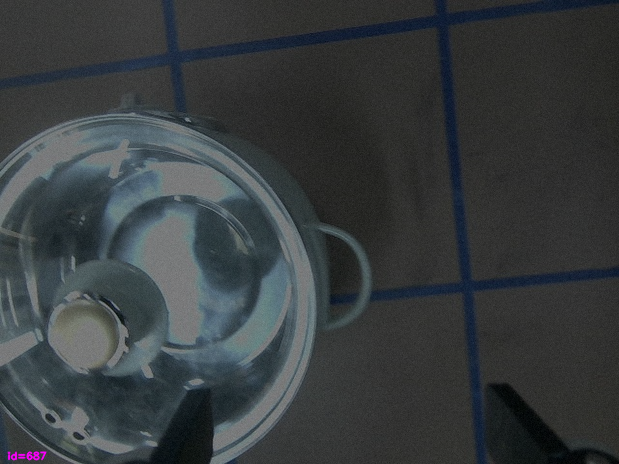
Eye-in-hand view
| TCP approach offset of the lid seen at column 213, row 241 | 22 centimetres |
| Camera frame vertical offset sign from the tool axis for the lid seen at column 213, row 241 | up |
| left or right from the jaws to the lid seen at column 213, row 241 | left |
